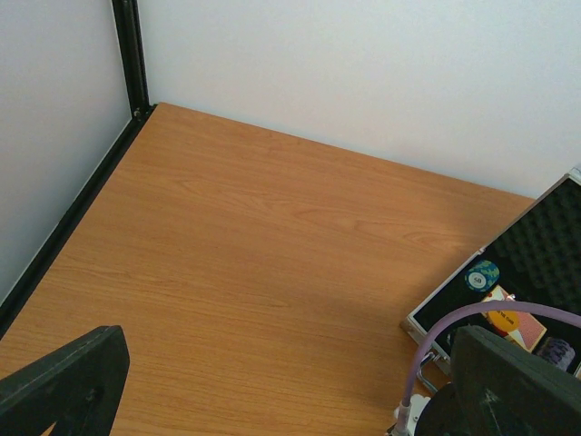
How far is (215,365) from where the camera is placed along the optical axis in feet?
1.413

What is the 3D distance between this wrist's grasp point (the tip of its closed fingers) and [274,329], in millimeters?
395

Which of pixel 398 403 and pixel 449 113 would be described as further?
pixel 449 113

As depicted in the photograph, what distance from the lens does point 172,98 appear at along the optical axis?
2.342ft

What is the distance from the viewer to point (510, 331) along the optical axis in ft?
1.710

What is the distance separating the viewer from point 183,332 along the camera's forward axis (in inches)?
17.57

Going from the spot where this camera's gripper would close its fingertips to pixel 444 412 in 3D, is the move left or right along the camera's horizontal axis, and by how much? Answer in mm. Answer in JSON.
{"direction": "right", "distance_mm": 111}

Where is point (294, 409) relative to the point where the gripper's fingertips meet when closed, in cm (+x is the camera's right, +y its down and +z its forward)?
(0.8, 19.0, 32.4)

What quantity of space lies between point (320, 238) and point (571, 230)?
0.343 meters

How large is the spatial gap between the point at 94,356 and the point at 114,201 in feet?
1.698

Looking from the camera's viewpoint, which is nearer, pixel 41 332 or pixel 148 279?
pixel 41 332

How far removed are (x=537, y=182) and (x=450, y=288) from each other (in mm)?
392

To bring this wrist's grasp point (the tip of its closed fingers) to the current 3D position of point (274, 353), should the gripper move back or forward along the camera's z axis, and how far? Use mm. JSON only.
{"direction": "forward", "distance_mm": 359}

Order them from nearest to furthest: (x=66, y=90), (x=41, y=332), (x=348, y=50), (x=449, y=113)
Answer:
(x=41, y=332) → (x=66, y=90) → (x=348, y=50) → (x=449, y=113)

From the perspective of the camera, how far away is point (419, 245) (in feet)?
2.035

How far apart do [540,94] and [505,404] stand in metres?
0.714

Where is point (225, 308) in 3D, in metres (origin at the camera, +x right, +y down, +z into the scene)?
(-0.083, 0.119, 0.477)

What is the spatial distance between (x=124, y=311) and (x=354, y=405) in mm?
311

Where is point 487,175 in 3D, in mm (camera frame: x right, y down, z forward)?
(431, -95, 755)

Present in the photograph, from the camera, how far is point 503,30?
0.544 meters

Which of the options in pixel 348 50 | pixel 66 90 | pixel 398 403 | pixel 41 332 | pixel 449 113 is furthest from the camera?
pixel 449 113

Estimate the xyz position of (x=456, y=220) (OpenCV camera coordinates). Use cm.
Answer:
(32.6, 0.1, 68.0)

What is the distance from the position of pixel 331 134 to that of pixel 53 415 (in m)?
0.706

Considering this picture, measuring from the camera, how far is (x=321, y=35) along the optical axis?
586 mm

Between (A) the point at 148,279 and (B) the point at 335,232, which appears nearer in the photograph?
(A) the point at 148,279

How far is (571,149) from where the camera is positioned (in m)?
0.682

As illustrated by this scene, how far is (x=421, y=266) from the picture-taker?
0.593 metres
